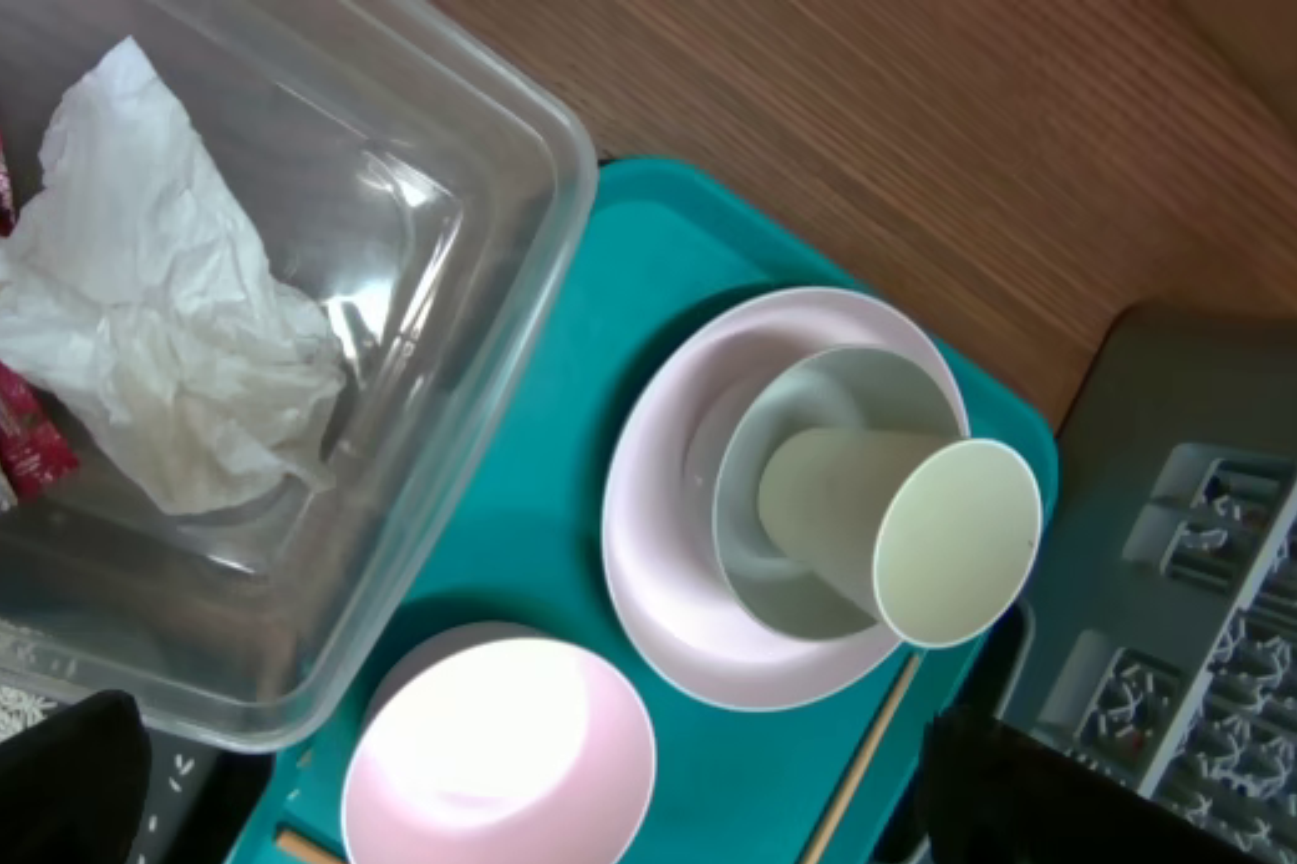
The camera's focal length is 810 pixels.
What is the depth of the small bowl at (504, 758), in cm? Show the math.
True size ≈ 11.6 cm
Edge pixels: (354, 759), (653, 759)
Apparent size = 653 − 354 = 299 px
Distance = focal length × true size / apparent size = 810 × 11.6 / 299 = 31.4 cm
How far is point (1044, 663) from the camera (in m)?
0.386
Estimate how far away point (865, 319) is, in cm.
35.1
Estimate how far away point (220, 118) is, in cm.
26.8
